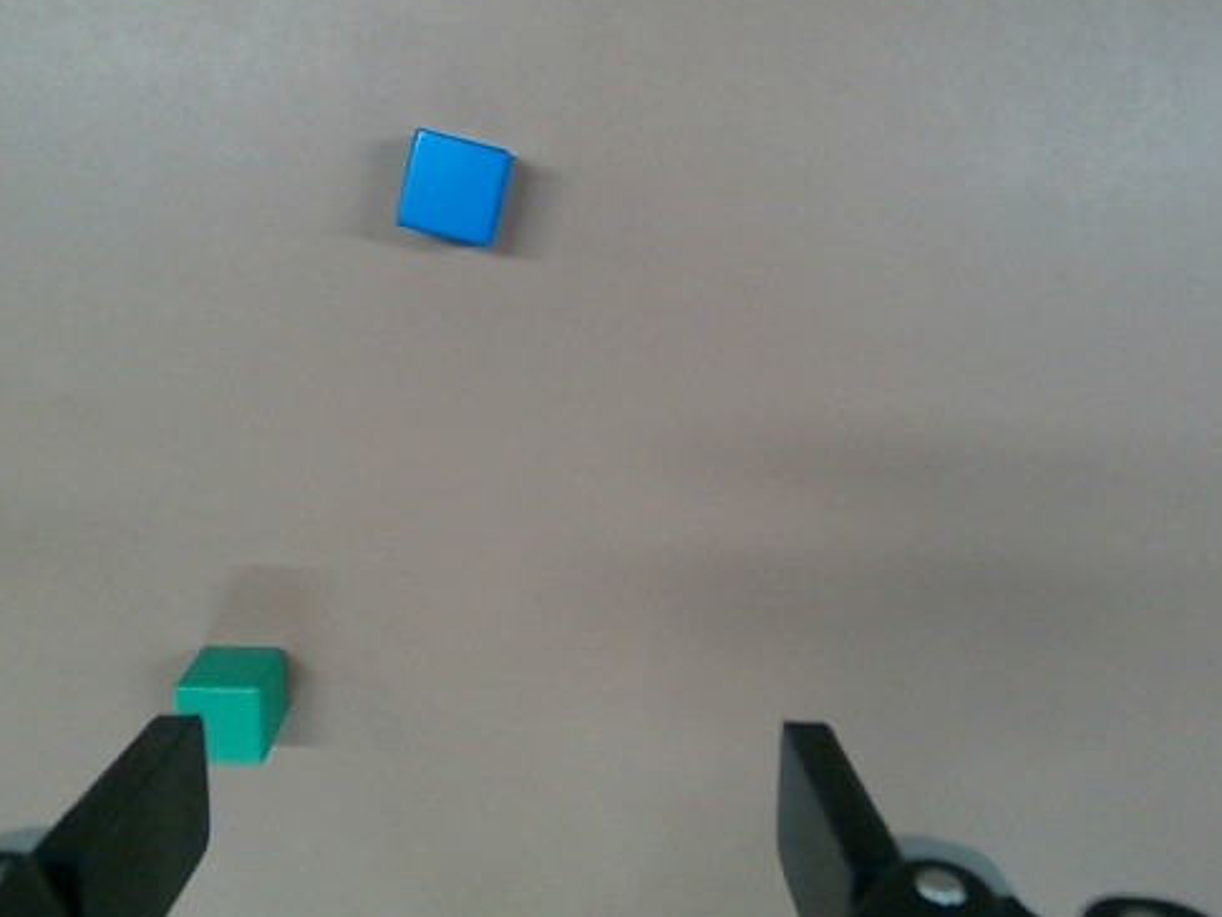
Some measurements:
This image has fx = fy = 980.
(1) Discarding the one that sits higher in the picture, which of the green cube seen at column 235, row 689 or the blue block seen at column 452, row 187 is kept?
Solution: the green cube
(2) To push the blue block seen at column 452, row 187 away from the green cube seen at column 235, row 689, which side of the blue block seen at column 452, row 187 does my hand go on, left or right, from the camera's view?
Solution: left
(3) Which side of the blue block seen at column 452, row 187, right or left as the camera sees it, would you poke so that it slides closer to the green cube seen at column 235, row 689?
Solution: right
